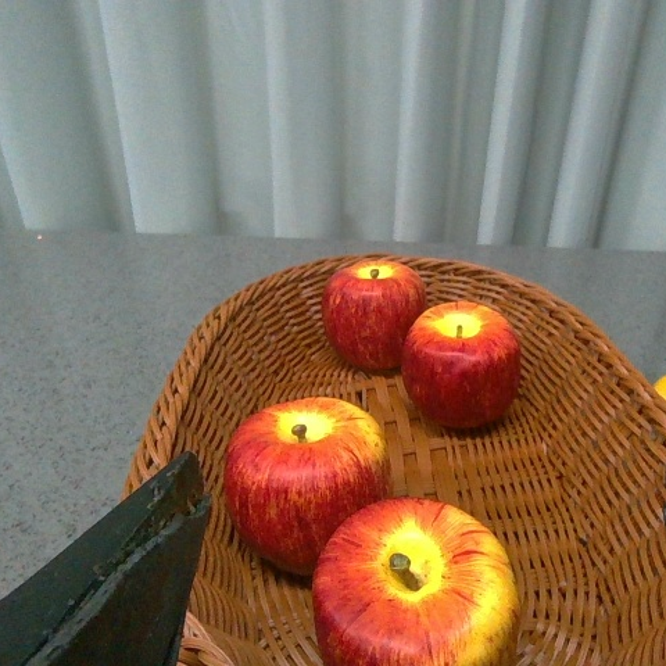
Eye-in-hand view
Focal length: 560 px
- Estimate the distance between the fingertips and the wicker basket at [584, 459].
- roughly 21.6 cm
